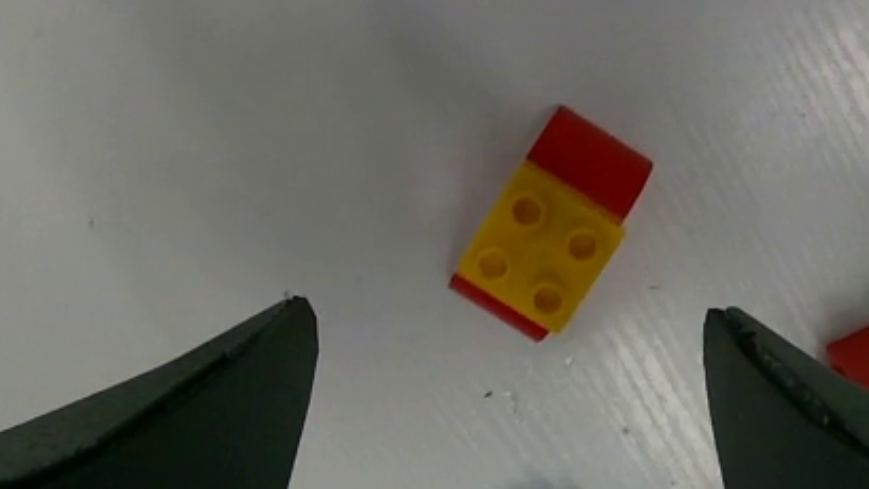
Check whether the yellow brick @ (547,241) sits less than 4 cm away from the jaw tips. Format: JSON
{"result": false}
